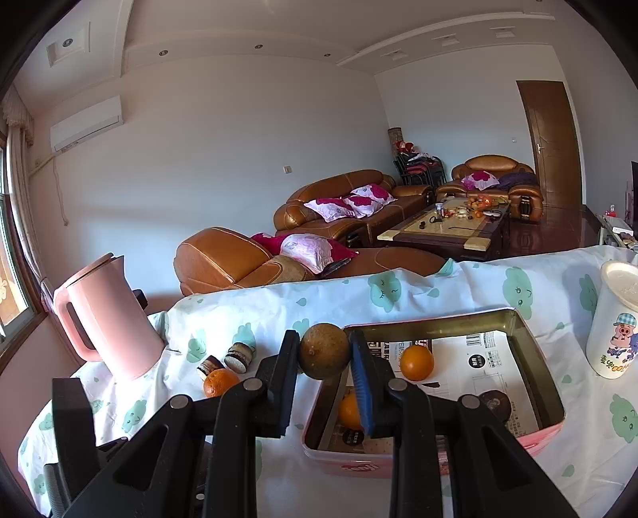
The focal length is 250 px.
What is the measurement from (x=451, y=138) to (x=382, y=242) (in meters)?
3.178

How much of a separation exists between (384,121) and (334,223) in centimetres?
311.3

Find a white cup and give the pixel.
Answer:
(614, 319)

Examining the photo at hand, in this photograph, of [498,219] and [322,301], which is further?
[498,219]

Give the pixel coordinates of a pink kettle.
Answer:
[108,315]

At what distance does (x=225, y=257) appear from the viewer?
120.2cm

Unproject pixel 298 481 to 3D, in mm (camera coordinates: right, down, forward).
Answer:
(-20, 174, 151)

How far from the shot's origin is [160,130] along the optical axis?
171.9cm

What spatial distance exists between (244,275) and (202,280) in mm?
447

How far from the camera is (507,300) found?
8.97 inches

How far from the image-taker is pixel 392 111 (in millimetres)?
3774

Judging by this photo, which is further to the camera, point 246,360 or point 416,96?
point 416,96

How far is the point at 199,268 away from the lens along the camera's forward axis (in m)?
1.342

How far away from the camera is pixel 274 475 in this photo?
0.520 feet

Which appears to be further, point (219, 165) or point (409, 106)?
point (409, 106)

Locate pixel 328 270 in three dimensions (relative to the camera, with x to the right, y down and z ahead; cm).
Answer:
(3.9, -2.6, 143.0)

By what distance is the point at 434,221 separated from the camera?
5.533 feet

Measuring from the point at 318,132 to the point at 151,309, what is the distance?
2.996 metres

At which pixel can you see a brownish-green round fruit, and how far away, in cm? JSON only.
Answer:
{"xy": [324, 351], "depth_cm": 10.7}

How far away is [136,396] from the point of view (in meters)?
0.270
